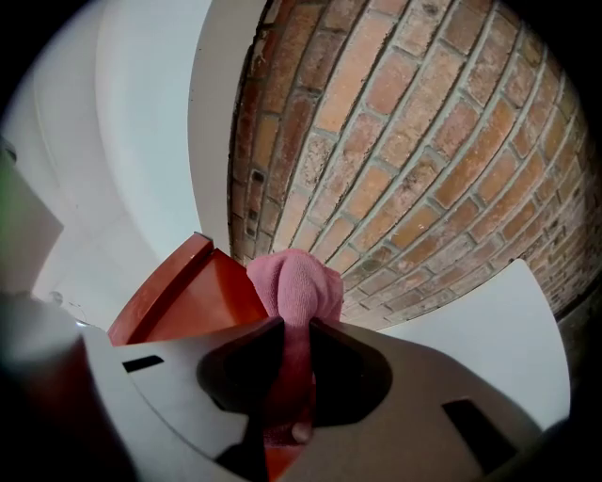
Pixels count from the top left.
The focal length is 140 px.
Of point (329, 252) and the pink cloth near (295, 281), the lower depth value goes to the pink cloth near (295, 281).
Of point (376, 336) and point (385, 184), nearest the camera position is point (376, 336).
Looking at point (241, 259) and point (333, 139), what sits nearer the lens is point (333, 139).
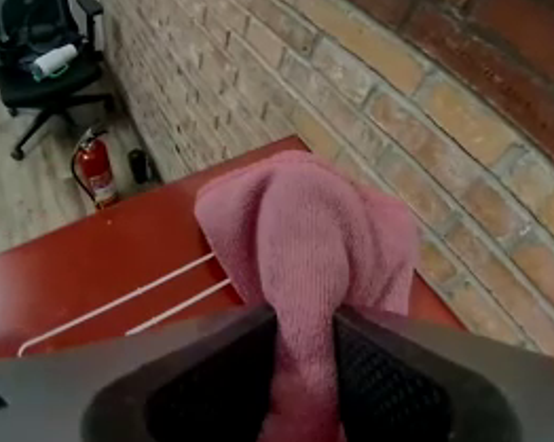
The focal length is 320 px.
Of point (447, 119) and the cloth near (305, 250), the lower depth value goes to the cloth near (305, 250).
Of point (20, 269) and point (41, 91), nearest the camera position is point (20, 269).
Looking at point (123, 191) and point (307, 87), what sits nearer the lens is point (307, 87).
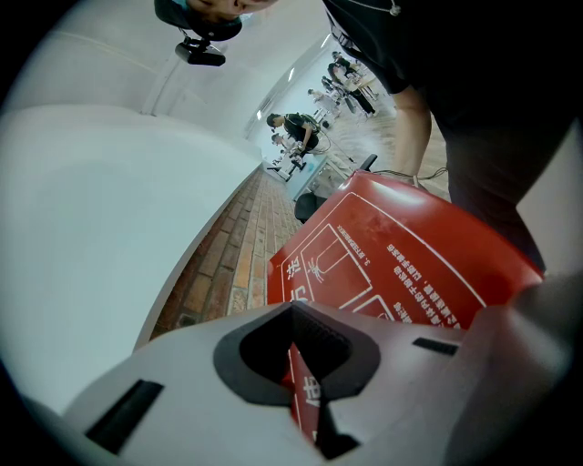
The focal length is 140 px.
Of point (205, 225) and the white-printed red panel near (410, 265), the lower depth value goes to the white-printed red panel near (410, 265).
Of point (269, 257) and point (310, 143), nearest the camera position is point (269, 257).
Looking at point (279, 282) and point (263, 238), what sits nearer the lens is point (279, 282).
